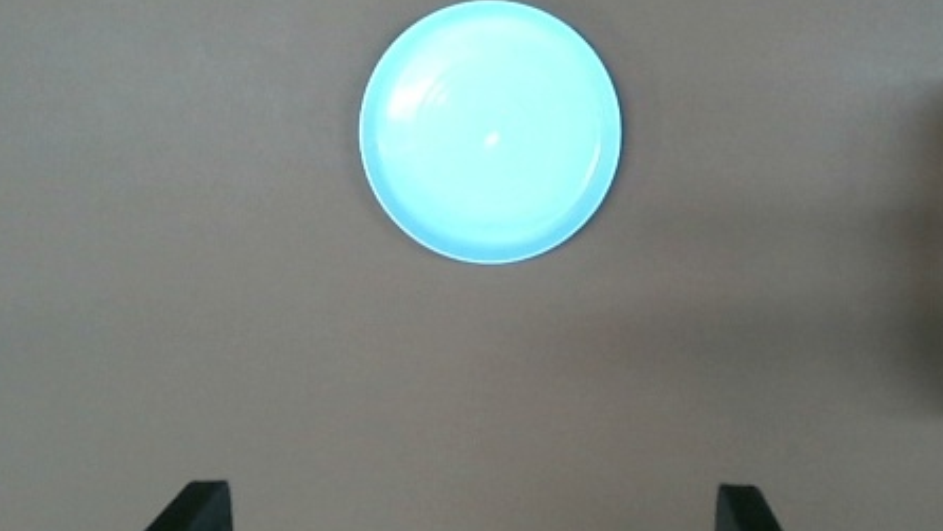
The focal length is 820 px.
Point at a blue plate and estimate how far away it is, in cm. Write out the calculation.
Position in the image: (493, 134)
Endpoints: (358, 132), (622, 132)
Size in pixels = 622 - 358 = 264 px
Actual size ≈ 18.9 cm
Depth = focal length · actual size / size in pixels = 820 · 18.9 / 264 = 58.7 cm
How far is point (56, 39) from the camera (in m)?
0.590
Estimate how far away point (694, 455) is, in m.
0.625
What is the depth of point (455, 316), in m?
0.613
